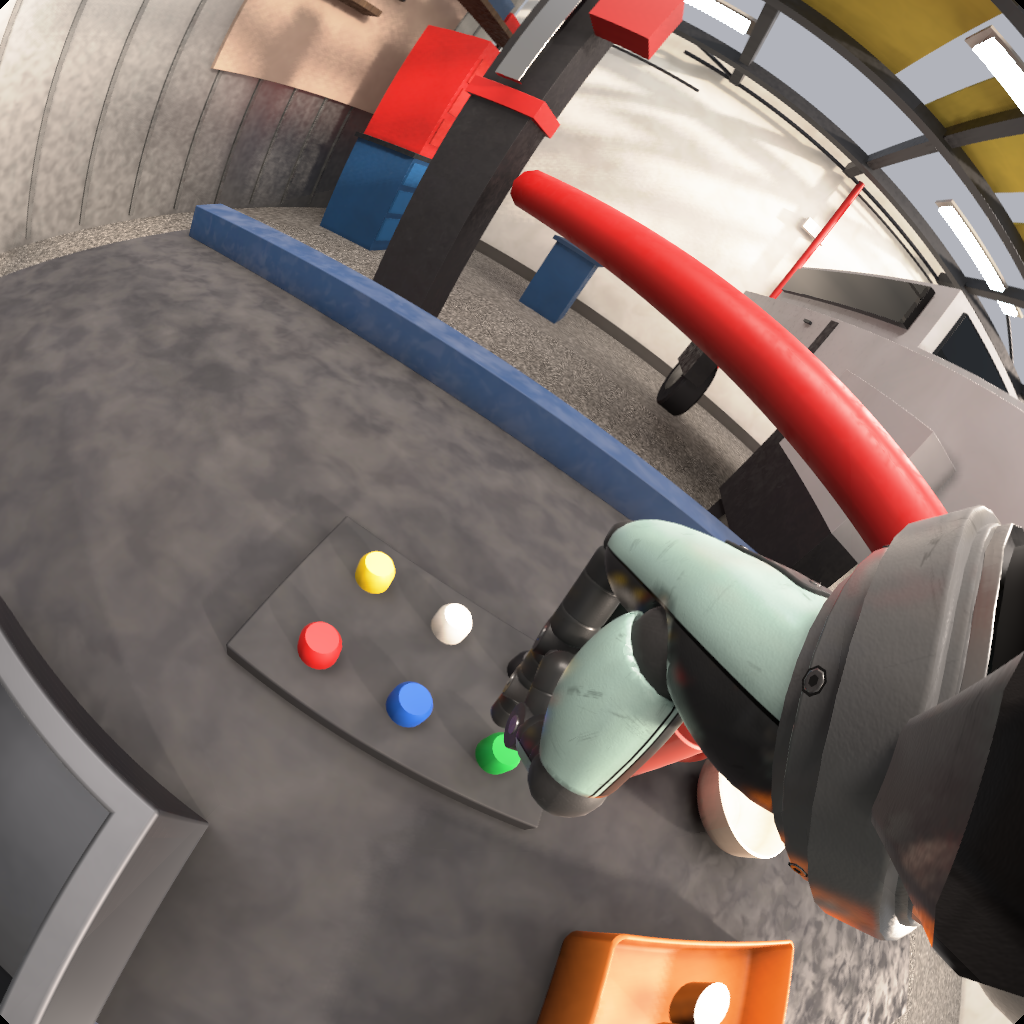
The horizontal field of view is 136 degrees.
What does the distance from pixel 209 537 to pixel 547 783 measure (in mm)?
277

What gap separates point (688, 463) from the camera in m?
3.743

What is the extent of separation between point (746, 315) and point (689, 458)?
10.962 ft

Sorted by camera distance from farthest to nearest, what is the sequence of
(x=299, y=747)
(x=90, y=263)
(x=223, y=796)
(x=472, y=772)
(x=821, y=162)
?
1. (x=821, y=162)
2. (x=90, y=263)
3. (x=472, y=772)
4. (x=299, y=747)
5. (x=223, y=796)

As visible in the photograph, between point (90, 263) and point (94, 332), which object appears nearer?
point (94, 332)

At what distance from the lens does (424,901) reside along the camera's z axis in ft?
0.559

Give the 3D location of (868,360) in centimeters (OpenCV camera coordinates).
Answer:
(146.2, -62.1, 127.3)

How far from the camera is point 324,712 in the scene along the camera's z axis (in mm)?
211

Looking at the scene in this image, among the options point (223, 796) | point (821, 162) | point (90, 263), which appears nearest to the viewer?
point (223, 796)

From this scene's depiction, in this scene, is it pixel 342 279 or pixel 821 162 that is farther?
pixel 821 162

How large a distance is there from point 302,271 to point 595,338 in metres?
5.309

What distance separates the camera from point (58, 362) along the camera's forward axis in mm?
235

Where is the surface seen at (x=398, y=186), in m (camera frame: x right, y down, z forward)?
(-1.021, -2.928, 3.030)

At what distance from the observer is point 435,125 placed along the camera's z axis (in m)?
2.675

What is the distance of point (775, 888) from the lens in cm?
26.0

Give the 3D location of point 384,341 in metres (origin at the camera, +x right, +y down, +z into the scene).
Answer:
(-0.170, -0.227, 0.528)

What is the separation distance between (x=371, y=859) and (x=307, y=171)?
17.530ft

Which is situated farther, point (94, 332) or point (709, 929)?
point (94, 332)

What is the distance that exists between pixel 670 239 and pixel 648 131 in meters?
1.687

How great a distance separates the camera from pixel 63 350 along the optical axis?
0.803 ft

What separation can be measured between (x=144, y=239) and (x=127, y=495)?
0.584m

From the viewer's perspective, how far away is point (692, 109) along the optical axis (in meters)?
3.726

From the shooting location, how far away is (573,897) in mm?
206
